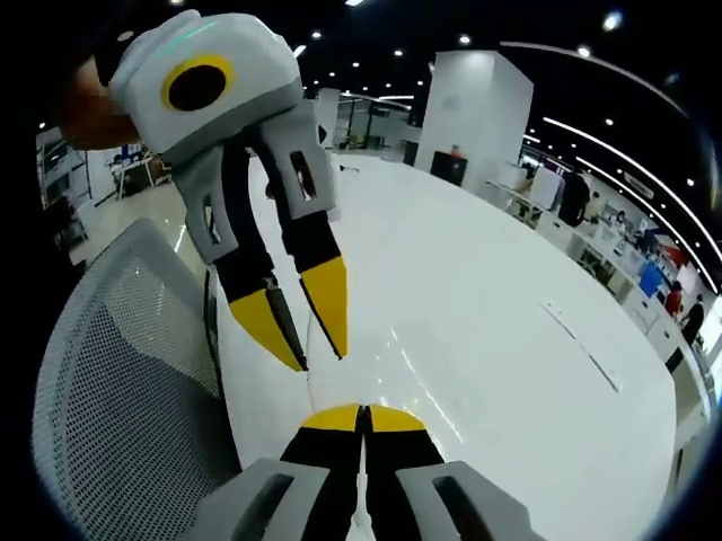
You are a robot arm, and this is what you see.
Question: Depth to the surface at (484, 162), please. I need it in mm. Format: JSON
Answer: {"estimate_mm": 1983}

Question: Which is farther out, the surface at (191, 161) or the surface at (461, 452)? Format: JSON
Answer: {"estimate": "surface at (461, 452)"}

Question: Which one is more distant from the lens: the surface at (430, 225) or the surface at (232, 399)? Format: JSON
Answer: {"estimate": "surface at (430, 225)"}

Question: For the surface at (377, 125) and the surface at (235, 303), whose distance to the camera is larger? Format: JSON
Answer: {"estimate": "surface at (377, 125)"}

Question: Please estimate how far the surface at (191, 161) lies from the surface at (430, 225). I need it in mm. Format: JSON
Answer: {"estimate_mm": 595}

